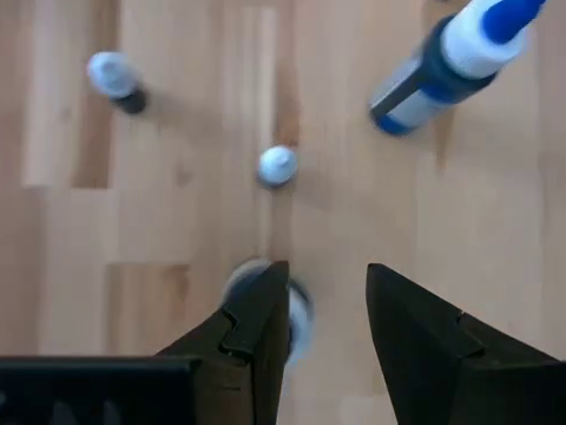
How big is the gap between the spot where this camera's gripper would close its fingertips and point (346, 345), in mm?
131

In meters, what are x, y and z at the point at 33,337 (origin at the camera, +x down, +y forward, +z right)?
(0.065, 0.204, -0.131)

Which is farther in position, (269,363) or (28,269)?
(28,269)

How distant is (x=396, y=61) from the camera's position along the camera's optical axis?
0.24 metres

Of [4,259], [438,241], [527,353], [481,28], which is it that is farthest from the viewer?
[438,241]

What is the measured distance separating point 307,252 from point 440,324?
6.15 inches

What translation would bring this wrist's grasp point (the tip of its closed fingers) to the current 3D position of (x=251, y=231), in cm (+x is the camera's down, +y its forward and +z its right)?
(-0.9, 11.3, -3.3)

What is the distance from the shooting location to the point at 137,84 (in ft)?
0.65

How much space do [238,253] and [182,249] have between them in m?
0.03

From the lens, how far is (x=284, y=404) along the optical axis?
21.7 cm

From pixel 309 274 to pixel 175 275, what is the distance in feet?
0.25

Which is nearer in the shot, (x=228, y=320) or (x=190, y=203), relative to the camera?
(x=228, y=320)

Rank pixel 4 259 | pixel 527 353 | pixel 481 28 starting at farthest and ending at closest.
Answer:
pixel 4 259, pixel 481 28, pixel 527 353

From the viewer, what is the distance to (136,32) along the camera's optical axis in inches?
8.72

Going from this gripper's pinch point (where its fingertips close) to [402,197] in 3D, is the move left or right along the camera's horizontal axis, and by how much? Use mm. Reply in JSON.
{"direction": "right", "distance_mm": 59}

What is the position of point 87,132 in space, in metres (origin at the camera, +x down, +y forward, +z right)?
(-0.044, 0.214, -0.107)

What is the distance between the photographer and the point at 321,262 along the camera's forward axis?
225 mm

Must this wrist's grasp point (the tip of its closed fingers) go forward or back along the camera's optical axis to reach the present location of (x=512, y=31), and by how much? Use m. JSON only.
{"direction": "forward", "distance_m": 0.024}

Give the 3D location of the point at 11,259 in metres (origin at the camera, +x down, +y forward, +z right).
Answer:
(0.025, 0.205, -0.143)

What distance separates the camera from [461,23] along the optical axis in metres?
0.15

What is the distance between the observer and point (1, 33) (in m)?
0.21

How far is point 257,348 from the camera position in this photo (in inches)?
2.42

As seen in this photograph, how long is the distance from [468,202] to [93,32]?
0.24m

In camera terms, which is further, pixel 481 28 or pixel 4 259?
pixel 4 259

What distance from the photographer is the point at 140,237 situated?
0.701 ft

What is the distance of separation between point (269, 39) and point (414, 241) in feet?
0.50

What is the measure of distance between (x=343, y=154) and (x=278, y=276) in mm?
151
